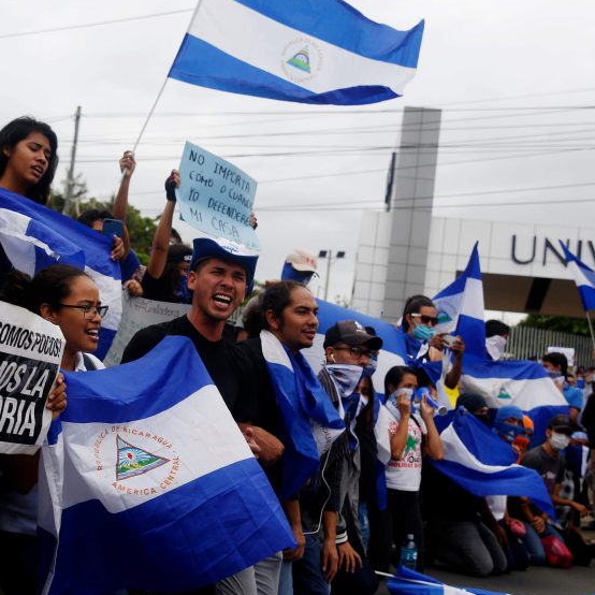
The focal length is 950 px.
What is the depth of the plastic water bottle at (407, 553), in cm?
737.1
